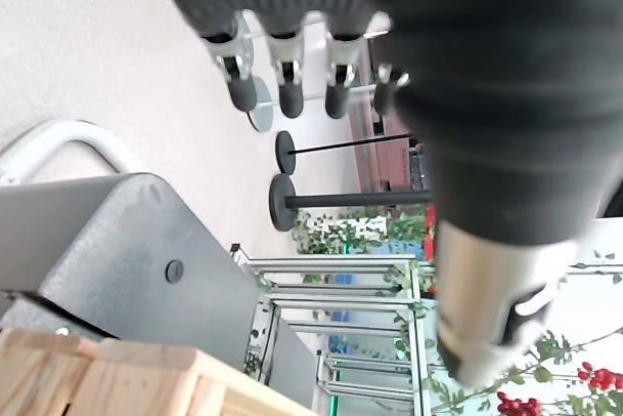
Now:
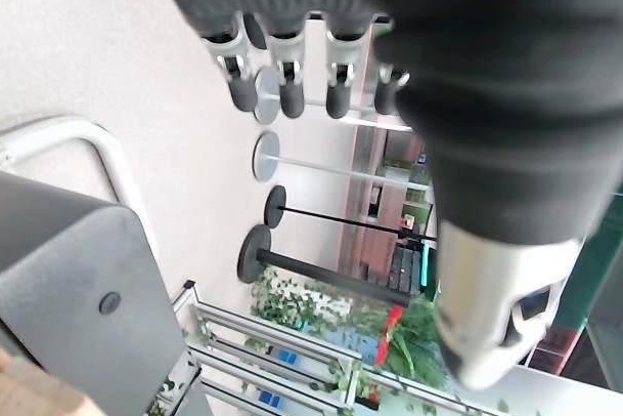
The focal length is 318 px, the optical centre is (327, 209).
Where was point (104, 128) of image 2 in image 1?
[92, 123]
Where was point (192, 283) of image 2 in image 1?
[238, 245]
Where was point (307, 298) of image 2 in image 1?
[345, 226]
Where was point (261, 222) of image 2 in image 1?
[278, 172]
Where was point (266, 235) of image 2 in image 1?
[287, 182]
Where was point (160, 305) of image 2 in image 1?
[222, 261]
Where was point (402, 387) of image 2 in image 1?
hidden
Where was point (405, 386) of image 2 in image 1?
hidden
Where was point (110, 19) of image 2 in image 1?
[41, 2]
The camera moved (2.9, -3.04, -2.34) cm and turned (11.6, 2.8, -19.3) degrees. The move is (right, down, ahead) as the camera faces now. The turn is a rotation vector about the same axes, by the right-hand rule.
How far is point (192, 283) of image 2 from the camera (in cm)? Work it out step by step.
Match in image 1: (238, 245)
Lens distortion: small
Without the rotation = (238, 245) rotated by (-11.6, -2.8, 19.3) degrees = (199, 276)
Shift in x = 199 - 192 = 7 px, too small to triangulate
Depth ≈ 124.0 cm
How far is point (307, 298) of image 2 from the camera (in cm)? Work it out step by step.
Match in image 1: (345, 226)
Lens distortion: small
Without the rotation = (345, 226) rotated by (-11.6, -2.8, 19.3) degrees = (312, 293)
Shift in x = 312 - 307 = 5 px, too small to triangulate
Depth ≈ 178.8 cm
